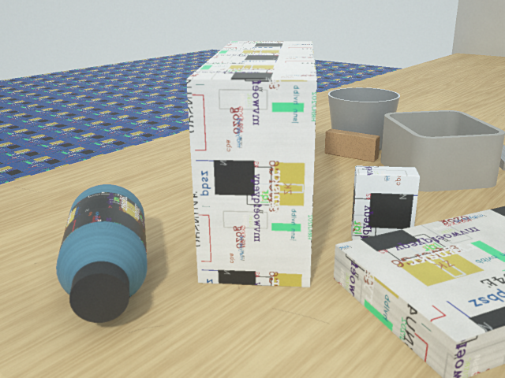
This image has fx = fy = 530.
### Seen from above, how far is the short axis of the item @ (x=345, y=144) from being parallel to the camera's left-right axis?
57°.

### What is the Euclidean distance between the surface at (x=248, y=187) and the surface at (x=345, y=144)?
11 inches.

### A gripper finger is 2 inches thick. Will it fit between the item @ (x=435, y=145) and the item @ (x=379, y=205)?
Yes.

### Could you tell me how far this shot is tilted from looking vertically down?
68°.

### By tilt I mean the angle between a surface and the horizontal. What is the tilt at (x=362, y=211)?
90°.

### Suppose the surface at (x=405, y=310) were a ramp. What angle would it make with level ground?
90°.

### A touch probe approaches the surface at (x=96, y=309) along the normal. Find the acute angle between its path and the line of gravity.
90°.

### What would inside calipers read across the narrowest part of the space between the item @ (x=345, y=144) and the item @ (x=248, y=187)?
4 inches.

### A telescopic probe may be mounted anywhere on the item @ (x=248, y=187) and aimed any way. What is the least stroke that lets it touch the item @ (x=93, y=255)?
1 inch.

